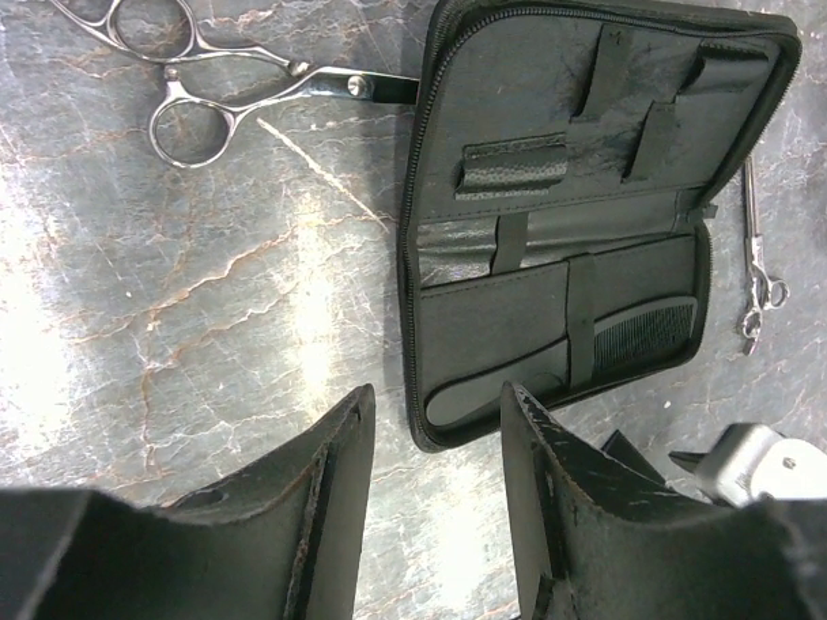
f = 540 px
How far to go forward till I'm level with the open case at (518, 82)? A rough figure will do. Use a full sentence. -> The forward offset of the open case at (518, 82) from the gripper's fingertips along the tool axis is 13 cm.
